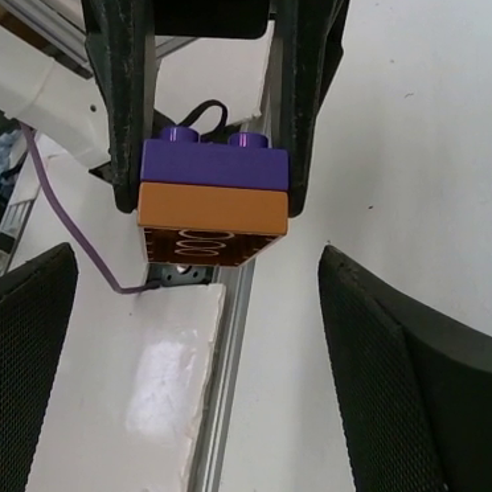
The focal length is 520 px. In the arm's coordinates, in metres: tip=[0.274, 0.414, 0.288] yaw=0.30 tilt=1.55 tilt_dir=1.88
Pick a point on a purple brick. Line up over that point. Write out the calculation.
Purple brick: at (246, 165)
Going straight down, the gripper lands at: (485, 437)
Offset right in the picture ≈ 0.036 m (as if seen from straight overhead; perspective puts the point's pixel left of the landing spot)
Offset up in the picture ≈ -0.005 m (as if seen from straight overhead; perspective puts the point's pixel above the landing spot)
Picture right, in the arm's axes = (cos(yaw), sin(yaw)) = (cos(0.30), sin(0.30)) = (0.955, 0.296)
Picture up, in the arm's axes = (-sin(yaw), cos(yaw)) = (-0.296, 0.955)
Move = offset right * picture right + offset up * picture up = 0.036 * (0.955, 0.296) + (-0.005) * (-0.296, 0.955) = (0.036, 0.006) m
Goal = tip + move = (0.274, 0.414) + (0.036, 0.006) = (0.310, 0.420) m
Distance to move = sqrt(0.036^2 + 0.006^2) = 0.036 m
Lined up before the move (within 0.02 m)? 0.036 >= 0.02, so no
